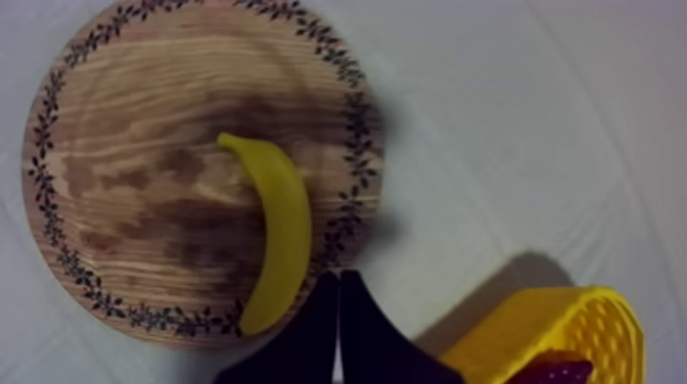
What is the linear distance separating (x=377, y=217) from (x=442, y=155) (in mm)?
76

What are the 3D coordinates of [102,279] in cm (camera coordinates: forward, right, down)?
(25.5, -19.4, 6.6)

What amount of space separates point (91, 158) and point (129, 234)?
69mm

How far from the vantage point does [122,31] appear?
26.9 centimetres

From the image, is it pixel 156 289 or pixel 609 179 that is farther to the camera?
pixel 609 179

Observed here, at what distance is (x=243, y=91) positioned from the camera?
294 mm

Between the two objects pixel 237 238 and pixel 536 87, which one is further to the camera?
pixel 536 87

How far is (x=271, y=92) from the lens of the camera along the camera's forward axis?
298 millimetres

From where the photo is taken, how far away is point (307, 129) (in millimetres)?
301

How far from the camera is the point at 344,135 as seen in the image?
0.991 feet

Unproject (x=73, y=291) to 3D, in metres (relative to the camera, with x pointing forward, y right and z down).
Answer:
(0.247, -0.220, 0.077)

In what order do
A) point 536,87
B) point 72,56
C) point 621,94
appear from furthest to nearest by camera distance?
point 621,94 → point 536,87 → point 72,56

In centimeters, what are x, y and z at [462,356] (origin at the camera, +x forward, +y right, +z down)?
(27.8, 8.2, 12.5)

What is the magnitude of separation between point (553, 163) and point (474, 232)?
0.371ft

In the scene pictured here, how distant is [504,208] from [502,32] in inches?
6.85

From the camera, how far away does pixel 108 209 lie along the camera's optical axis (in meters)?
0.265

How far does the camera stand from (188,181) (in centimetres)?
28.1

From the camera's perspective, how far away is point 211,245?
0.282 metres

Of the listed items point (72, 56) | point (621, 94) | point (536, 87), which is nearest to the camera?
point (72, 56)

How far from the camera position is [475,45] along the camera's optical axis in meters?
0.342

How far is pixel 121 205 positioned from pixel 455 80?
298mm

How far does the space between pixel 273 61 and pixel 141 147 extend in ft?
0.406

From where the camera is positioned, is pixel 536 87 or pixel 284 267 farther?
pixel 536 87
